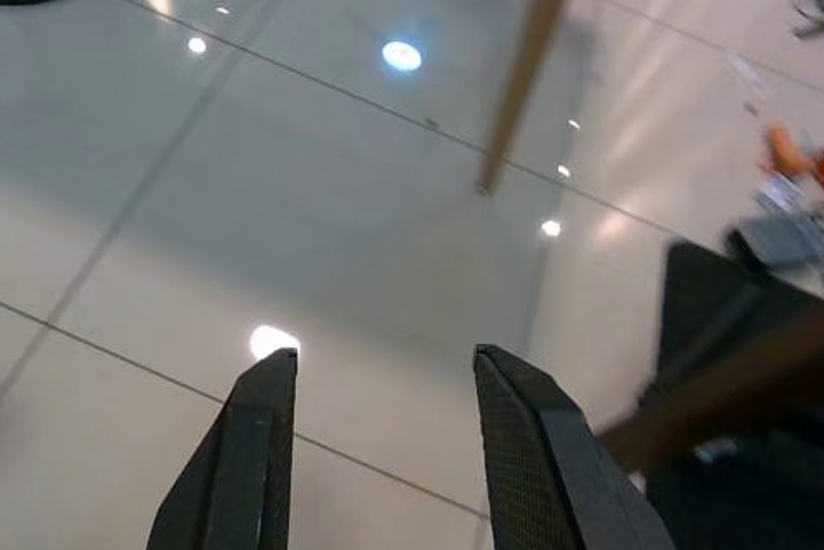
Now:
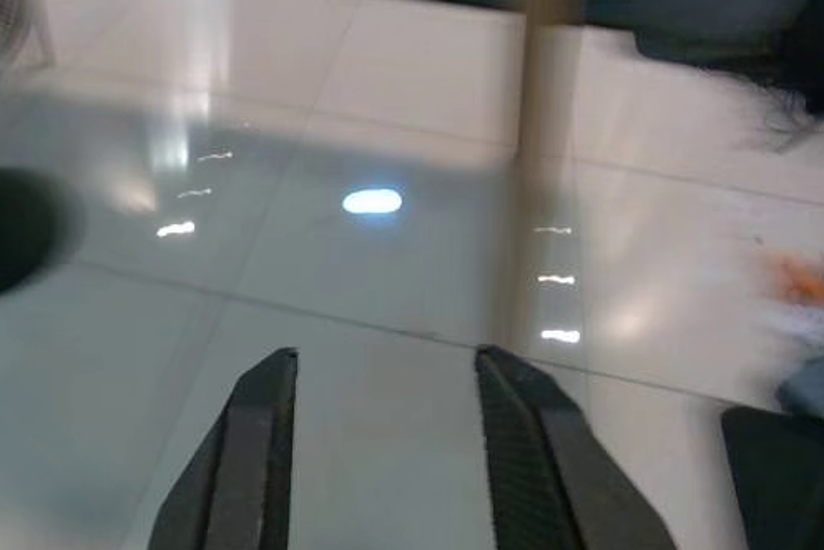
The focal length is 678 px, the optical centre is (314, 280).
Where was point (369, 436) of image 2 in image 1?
[351, 193]
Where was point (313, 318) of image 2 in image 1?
[319, 86]
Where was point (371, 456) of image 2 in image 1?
[350, 210]
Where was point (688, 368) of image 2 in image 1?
[653, 201]
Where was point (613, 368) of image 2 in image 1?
[586, 187]
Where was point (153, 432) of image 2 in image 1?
[155, 151]
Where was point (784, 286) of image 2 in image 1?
[763, 153]
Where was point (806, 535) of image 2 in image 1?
[709, 346]
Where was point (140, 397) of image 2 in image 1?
[146, 120]
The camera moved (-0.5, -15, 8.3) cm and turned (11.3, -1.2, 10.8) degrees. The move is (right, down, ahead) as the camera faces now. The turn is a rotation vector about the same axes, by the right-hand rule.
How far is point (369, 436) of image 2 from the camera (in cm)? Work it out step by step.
Same point in image 1: (351, 193)
Lens distortion: small
With the camera's turn undone = (351, 193) rotated by (-11.3, 1.2, -10.8) degrees = (361, 320)
Disparity in y = 320 − 436 = -116 px
Pixels from centre = 320 − 280 = 40 px
Depth = (focal length × move down − pixels from centre × move ahead) ÷ disparity = (678 × (-15) − 40 × 8.3) ÷ (-116) = (-10170 − 332) ÷ (-116) = -10502 ÷ (-116) = 90.5 cm
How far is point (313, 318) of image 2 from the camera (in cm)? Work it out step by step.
Same point in image 1: (319, 86)
Lens distortion: small
With the camera's turn undone = (319, 86) rotated by (-11.3, 1.2, -10.8) degrees = (310, 225)
Disparity in y = 225 − 318 = -93 px
Pixels from centre = 225 − 280 = -55 px
Depth = (focal length × move down − pixels from centre × move ahead) ÷ disparity = (678 × (-15) − (-55) × 8.3) ÷ (-93) = (-10170 − (-456.5)) ÷ (-93) = -9713.5 ÷ (-93) = 104.4 cm
